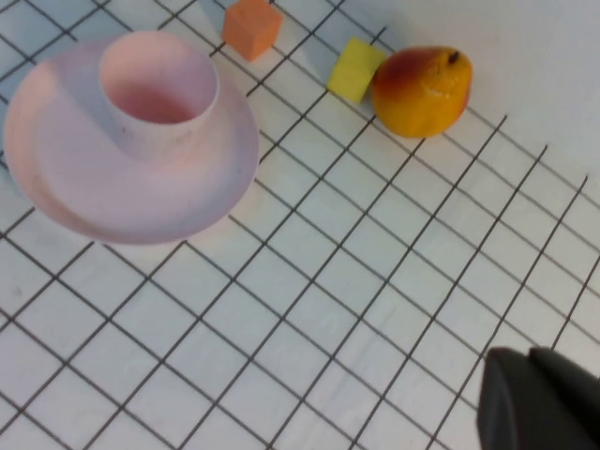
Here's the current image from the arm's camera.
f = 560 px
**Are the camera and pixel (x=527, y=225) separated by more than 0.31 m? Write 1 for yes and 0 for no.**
1

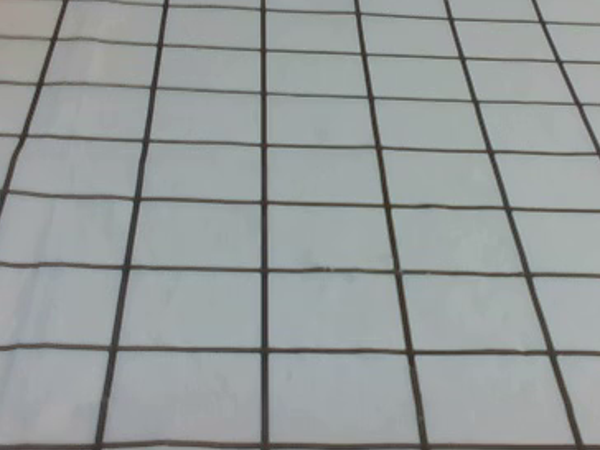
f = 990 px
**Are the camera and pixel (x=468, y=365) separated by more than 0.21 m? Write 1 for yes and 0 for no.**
1

